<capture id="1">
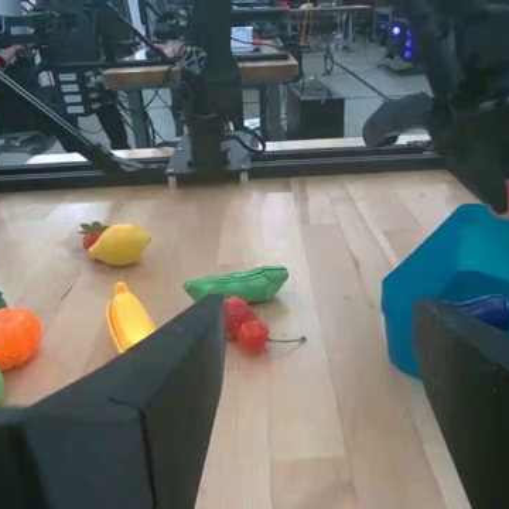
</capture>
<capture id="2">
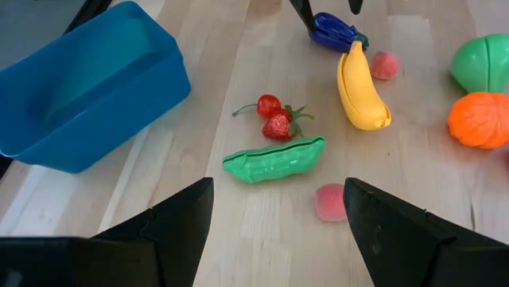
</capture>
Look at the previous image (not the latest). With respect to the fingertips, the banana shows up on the left side of the frame.
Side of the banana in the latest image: right.
